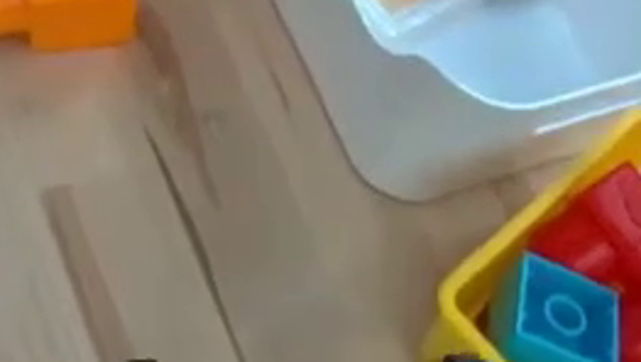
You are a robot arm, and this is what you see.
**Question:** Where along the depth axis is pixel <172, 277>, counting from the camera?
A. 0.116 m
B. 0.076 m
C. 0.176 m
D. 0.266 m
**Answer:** D.

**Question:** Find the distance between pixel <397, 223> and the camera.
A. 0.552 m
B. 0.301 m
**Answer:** B.

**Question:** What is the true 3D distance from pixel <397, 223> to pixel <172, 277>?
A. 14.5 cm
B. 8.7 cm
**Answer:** B.

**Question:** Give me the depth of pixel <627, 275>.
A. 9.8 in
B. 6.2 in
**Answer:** A.

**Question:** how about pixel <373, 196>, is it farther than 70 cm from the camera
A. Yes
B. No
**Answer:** B.

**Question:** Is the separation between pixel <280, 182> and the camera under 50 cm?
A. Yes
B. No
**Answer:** A.

